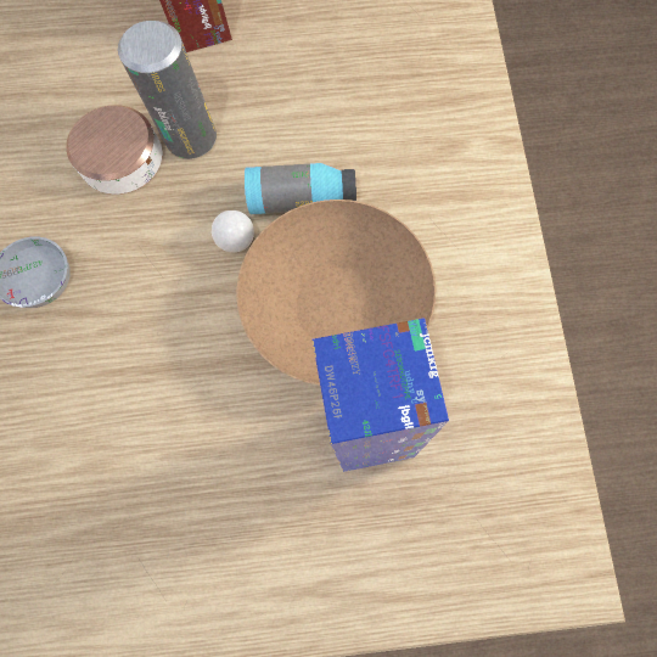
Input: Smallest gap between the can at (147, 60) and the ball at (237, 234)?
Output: 81 mm.
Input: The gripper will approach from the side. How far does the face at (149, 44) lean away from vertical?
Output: 90 degrees.
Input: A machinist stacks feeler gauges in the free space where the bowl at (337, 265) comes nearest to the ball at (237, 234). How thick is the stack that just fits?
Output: 24 mm.
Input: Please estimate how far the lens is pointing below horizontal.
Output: 73 degrees.
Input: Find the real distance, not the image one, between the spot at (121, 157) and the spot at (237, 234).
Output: 142 mm.
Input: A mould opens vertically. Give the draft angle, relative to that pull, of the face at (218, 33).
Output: 0 degrees.
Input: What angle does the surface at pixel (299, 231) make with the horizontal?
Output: 47 degrees.
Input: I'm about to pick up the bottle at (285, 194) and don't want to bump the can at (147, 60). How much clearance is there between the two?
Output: 57 mm.
